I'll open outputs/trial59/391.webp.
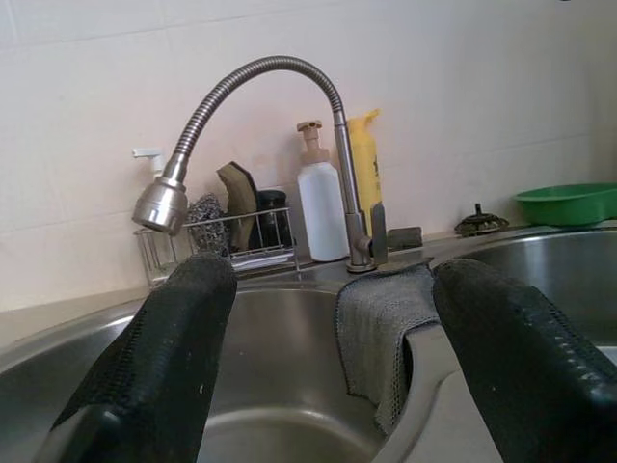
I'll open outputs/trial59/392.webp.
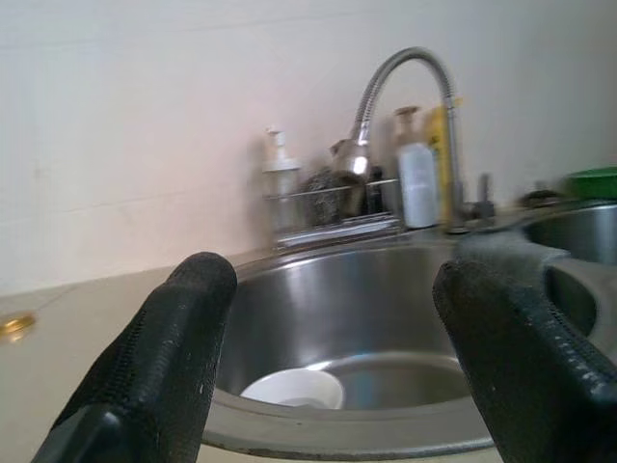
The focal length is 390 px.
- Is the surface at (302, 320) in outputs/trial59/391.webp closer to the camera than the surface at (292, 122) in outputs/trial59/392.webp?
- Yep
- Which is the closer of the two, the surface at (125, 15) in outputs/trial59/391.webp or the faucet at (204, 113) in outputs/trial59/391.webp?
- The faucet at (204, 113) in outputs/trial59/391.webp
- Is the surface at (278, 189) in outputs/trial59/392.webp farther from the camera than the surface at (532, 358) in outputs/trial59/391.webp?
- Yep
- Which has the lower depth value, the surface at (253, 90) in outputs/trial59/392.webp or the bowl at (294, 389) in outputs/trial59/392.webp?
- The bowl at (294, 389) in outputs/trial59/392.webp
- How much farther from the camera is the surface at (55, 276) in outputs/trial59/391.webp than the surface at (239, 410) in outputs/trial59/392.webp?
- 13.7 in
